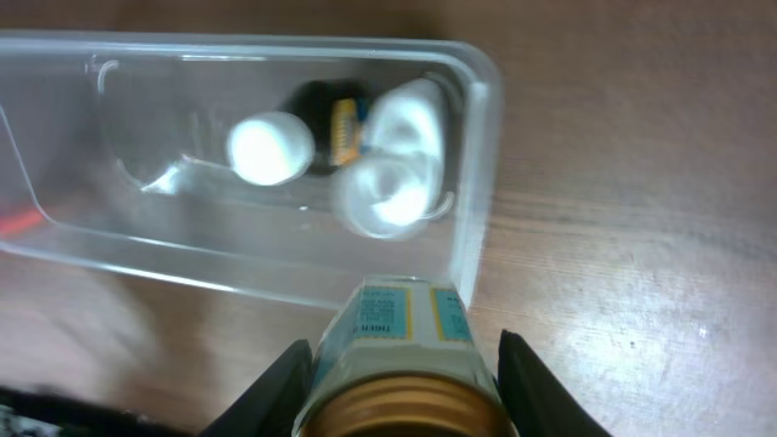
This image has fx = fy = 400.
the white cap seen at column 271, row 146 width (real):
3.7 centimeters
